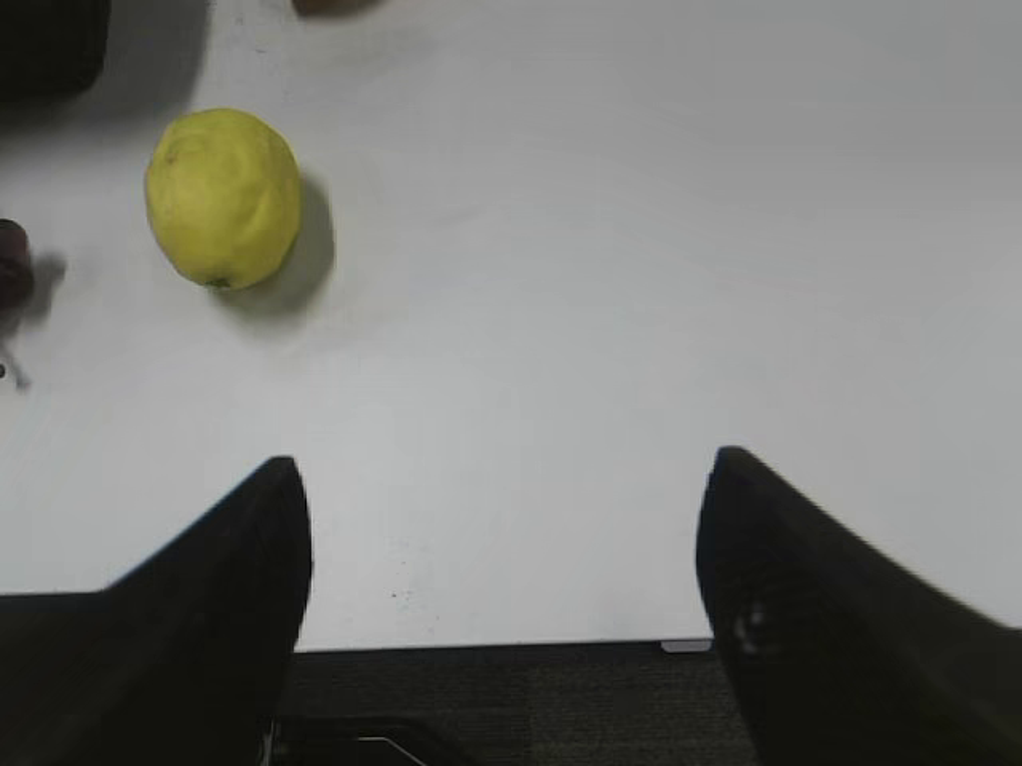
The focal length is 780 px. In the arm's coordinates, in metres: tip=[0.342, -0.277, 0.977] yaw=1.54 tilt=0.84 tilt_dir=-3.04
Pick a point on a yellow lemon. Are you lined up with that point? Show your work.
Yellow lemon: pixel (225, 195)
Spot straight below the gripper: (577, 623)
Error right in the picture: about -0.137 m
Error up in the picture: about 0.172 m
Picture right, in the arm's axes = (cos(yaw), sin(yaw)) = (cos(1.54), sin(1.54)) = (0.031, 1.000)
Picture up, in the arm's axes = (-sin(yaw), cos(yaw)) = (-1.000, 0.031)
Move = error right * picture right + error up * picture up = -0.137 * (0.031, 1.000) + 0.172 * (-1.000, 0.031) = (-0.176, -0.132) m
Target = tip + move = (0.342, -0.277) + (-0.176, -0.132) = (0.166, -0.409) m
Distance to move = sqrt((-0.176)^2 + (-0.132)^2) = 0.220 m
Lined up (within 0.02 m)? 0.220 >= 0.02, so no
